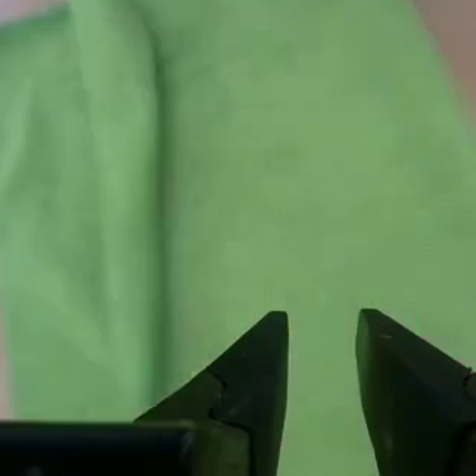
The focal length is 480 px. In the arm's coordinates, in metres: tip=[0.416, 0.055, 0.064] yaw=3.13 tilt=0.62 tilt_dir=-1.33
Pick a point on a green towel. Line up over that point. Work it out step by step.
Green towel: at (239, 171)
Where the gripper would land: (339, 348)
Offset right in the picture ≈ -0.037 m
Offset up in the picture ≈ 0.069 m
Picture right, in the arm's axes = (cos(yaw), sin(yaw)) = (cos(3.13), sin(3.13)) = (-1.000, 0.012)
Picture up, in the arm's axes = (-sin(yaw), cos(yaw)) = (-0.012, -1.000)
Move = offset right × picture right + offset up × picture up = -0.037 × (-1.000, 0.012) + 0.069 × (-0.012, -1.000) = (0.036, -0.069) m
Goal = tip + move = (0.416, 0.055) + (0.036, -0.069) = (0.452, -0.014) m
Length of the move = √(0.036² + (-0.069)²) = 0.078 m
Lined up before moving (within 0.02 m)? 0.078 ≥ 0.02, so no
